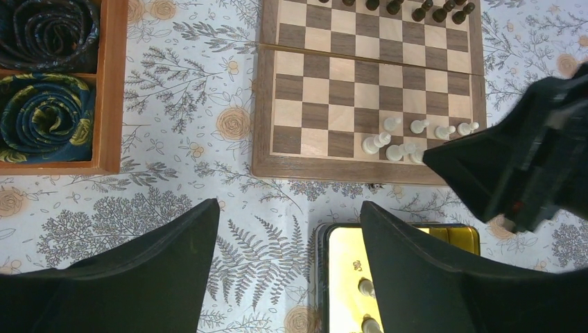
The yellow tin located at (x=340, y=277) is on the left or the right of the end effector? right
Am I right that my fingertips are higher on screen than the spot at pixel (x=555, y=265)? yes
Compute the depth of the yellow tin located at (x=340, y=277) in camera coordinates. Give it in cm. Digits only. 33.9
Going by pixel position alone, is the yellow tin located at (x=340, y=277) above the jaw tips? no
